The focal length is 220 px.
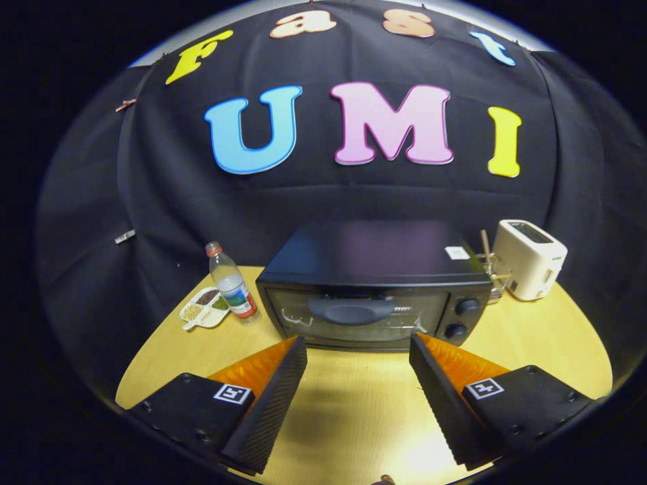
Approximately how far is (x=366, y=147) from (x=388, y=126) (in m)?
0.107

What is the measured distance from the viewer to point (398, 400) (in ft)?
0.740

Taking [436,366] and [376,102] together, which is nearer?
[436,366]

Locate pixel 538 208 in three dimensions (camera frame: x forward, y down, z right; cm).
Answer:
(55.0, -17.5, 88.2)

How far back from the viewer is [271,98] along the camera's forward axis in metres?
0.539

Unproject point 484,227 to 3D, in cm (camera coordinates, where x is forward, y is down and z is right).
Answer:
(64.5, -6.9, 59.5)

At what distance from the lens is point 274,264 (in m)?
0.344

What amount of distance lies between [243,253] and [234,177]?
34.8 cm

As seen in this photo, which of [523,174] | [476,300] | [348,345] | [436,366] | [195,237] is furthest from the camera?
[195,237]

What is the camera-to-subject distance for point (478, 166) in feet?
1.804

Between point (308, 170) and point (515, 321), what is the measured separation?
2.427 ft

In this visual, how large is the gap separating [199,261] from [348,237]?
0.821 m

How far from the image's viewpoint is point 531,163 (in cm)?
48.1

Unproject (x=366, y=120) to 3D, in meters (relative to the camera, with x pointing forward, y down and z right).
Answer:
(0.554, -0.430, 0.113)

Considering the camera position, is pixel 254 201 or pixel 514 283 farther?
pixel 254 201

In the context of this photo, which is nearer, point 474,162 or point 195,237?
point 474,162

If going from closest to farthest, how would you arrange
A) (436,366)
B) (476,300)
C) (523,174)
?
(436,366), (476,300), (523,174)

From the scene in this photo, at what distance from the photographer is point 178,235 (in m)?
0.815

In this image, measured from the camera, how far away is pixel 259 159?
65.6cm

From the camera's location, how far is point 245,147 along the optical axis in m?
0.637

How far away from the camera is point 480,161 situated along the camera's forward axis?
539 mm

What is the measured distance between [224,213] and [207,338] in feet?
1.777

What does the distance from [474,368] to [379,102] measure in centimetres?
73.2
